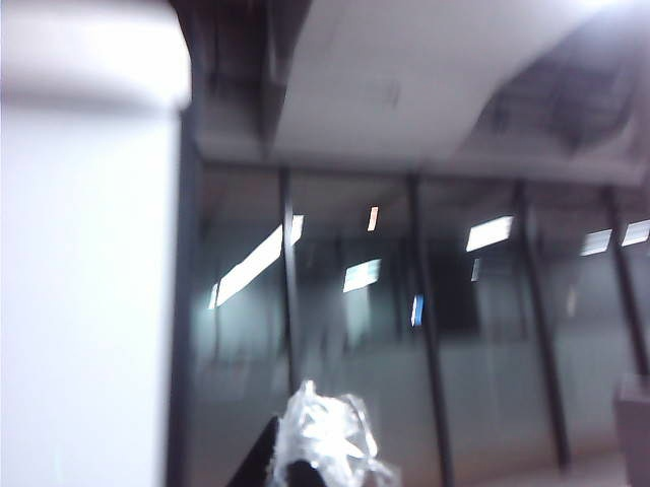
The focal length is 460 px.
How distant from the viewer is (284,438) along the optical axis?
0.088 meters

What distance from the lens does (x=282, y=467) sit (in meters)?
0.081

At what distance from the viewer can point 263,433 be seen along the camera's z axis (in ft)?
0.290
